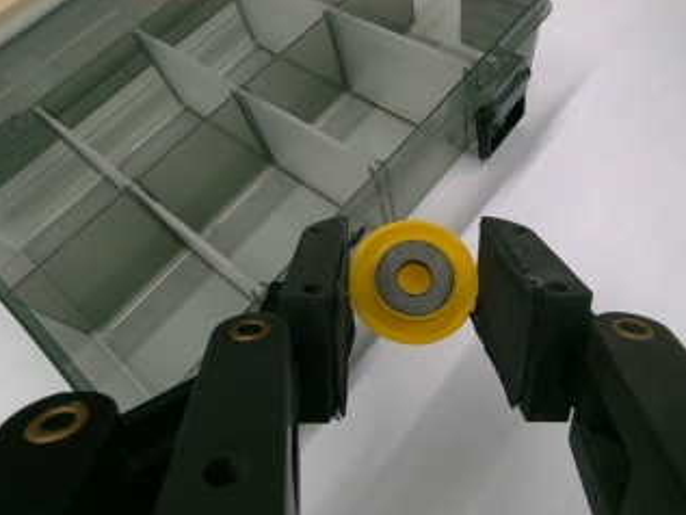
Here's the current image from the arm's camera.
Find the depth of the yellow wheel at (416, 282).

9.4 centimeters from the camera.

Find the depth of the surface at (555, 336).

7.3 centimeters from the camera.

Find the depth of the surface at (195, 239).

13.9 centimeters from the camera.

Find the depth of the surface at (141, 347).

17.2 centimeters from the camera.

